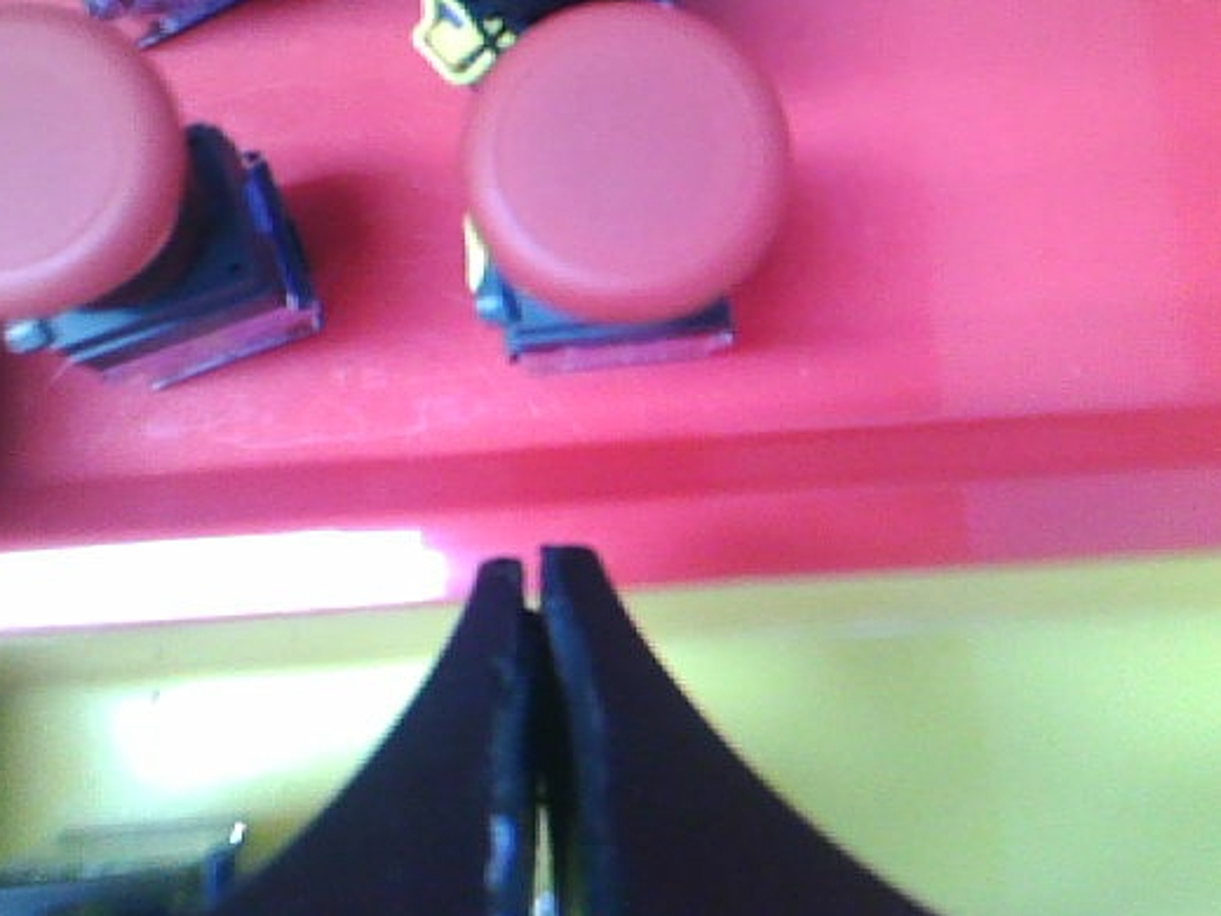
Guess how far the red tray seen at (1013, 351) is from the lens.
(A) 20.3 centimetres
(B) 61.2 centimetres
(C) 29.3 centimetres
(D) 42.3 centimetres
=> A
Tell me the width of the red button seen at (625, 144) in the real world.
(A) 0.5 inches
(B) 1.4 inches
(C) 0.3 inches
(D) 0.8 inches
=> B
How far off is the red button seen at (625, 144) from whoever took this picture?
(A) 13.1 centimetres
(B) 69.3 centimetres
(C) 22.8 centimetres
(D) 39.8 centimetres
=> A
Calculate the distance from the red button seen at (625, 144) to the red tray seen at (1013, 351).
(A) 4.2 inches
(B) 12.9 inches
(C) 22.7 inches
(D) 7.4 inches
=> A
